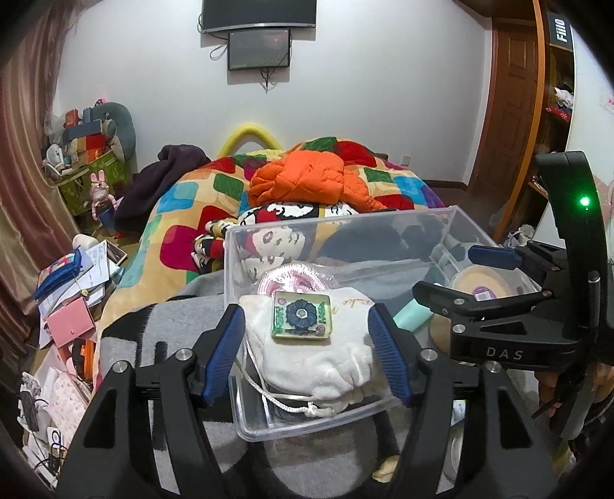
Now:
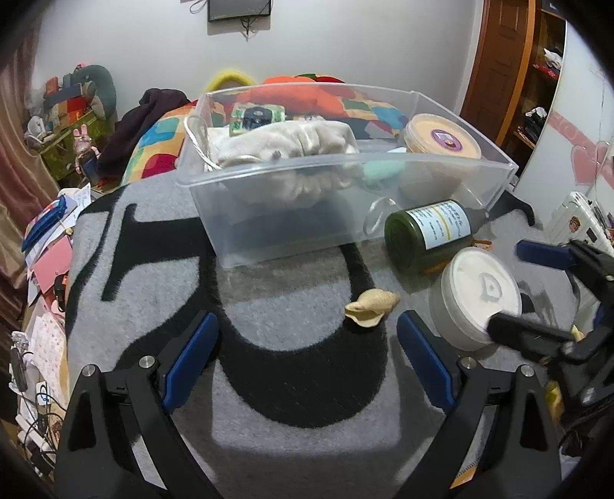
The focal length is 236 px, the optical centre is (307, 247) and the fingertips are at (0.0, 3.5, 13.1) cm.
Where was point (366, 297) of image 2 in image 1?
[388, 464]
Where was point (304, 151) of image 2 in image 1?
[355, 387]
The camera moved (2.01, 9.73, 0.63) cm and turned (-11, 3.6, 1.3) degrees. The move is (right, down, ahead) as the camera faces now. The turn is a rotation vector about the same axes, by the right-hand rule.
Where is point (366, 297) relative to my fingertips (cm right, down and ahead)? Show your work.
Same point in image 1: (388, 464)
Lens distortion: too large to triangulate
Depth ≈ 12.5 cm
Right of the camera = (x - centre x) · depth / focal length = (366 - 307) · 12.5 / 236 = 3.1 cm
Down from the camera = (y - centre y) · depth / focal length = (297 - 247) · 12.5 / 236 = 2.6 cm
Offset = (right, down, depth) - fingertips = (3.1, 2.6, 12.5) - (0.0, 3.5, 13.1) = (3.1, -0.9, -0.6) cm
Between the fingers? maybe
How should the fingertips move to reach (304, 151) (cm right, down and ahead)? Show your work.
Same point in image 1: (355, 387)
Lens distortion: too large to triangulate
Depth ≈ 11.3 cm
Right of the camera ≈ -0.1 cm
Down from the camera ≈ -4.9 cm
Offset = (right, down, depth) - fingertips = (-0.1, -4.9, 11.3) - (0.0, 3.5, 13.1) = (-0.1, -8.4, -1.8) cm
Between the fingers? no
